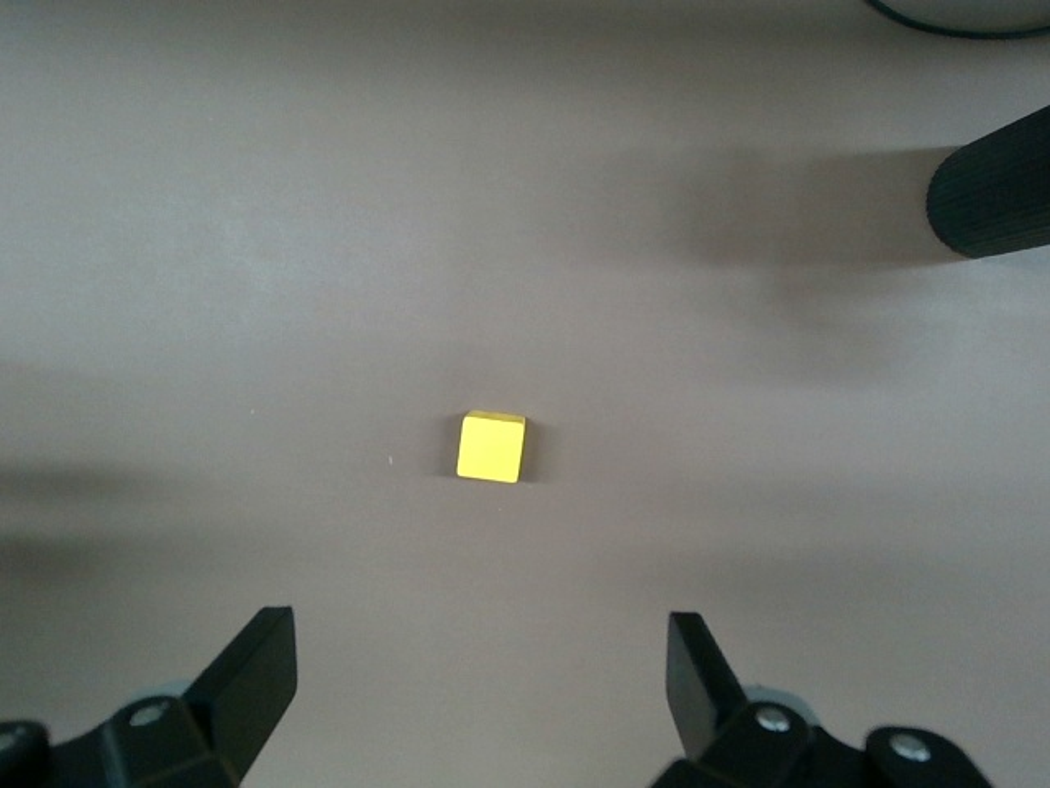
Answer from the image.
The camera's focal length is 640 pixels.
[request] Measured side to side, is the small bright yellow cube larger than 2.1 cm?
[reply] Yes
[request] Tell me the distance from the viewpoint to the small bright yellow cube.
[reply] Roughly 51.5 cm
